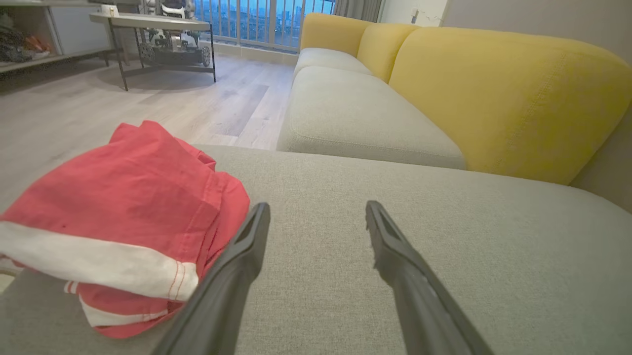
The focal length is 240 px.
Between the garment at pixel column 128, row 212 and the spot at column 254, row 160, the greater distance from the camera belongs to the spot at column 254, row 160.
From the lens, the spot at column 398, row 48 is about 153.2 cm away.
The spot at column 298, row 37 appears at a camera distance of 350.4 cm.
